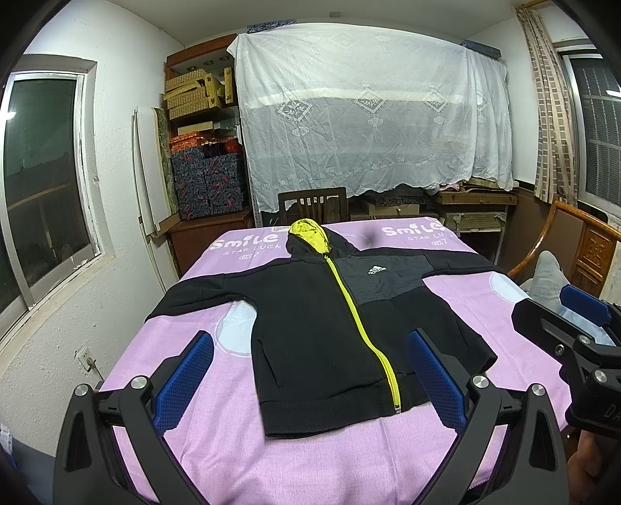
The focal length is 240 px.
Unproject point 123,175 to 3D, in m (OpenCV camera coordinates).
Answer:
(-1.093, -0.509, 0.992)

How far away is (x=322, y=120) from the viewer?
3.758 feet

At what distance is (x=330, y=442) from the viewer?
21.5cm

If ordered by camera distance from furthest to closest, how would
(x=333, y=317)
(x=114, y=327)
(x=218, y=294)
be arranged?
(x=114, y=327)
(x=218, y=294)
(x=333, y=317)

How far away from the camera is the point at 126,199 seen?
3.434 ft

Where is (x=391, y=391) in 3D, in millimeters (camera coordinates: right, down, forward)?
(99, 159, 255)

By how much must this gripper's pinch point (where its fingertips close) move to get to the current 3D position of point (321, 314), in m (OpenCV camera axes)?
(0.018, 0.058, 0.299)

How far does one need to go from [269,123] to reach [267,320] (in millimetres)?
1143

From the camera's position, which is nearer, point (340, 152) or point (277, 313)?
point (277, 313)

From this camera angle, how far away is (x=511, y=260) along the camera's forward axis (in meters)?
1.32

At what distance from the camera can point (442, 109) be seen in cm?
107.8

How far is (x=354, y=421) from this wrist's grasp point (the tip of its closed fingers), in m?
0.19

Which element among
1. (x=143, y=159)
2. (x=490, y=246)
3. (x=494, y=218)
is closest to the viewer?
(x=143, y=159)

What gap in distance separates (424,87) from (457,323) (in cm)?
142.6

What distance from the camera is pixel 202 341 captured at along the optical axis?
0.322 feet

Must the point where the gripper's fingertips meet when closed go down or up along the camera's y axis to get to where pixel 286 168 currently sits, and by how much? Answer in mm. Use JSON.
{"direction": "up", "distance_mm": 567}

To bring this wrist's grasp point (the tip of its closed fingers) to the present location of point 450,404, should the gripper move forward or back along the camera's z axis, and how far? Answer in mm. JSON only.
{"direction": "back", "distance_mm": 68}

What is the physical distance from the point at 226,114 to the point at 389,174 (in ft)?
4.06

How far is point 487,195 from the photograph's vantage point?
1.22 m

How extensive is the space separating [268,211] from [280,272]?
2.924 feet

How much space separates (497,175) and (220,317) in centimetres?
173.6

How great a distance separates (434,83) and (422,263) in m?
1.29

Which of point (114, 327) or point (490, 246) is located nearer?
point (114, 327)

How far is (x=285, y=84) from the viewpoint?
105.3 centimetres

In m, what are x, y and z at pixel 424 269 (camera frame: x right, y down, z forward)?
(0.272, 0.014, 0.534)

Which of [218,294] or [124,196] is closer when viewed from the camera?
[218,294]

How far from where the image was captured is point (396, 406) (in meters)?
0.24
